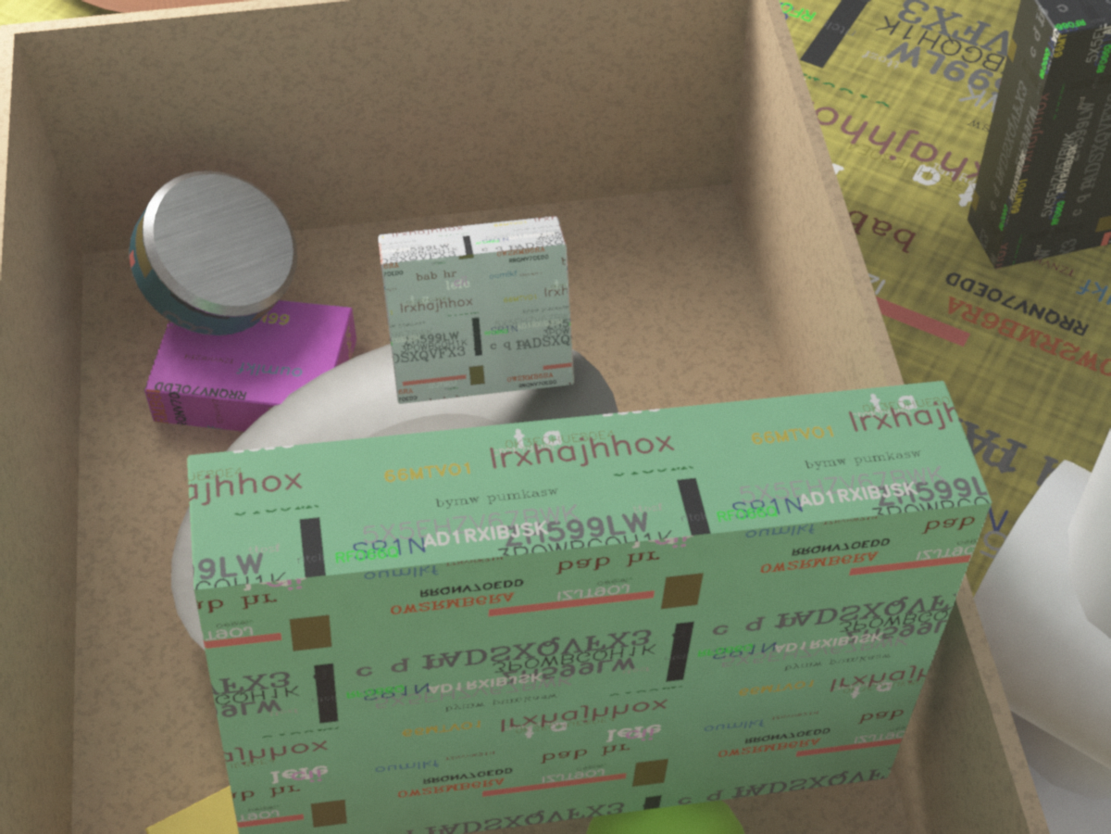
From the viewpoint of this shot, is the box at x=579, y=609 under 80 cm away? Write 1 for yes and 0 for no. 1
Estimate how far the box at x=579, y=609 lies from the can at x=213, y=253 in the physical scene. 40.3 cm
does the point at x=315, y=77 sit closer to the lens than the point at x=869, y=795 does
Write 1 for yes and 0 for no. 0
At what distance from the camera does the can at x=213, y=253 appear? 97.3 cm
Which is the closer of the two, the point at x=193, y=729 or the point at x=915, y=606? the point at x=915, y=606
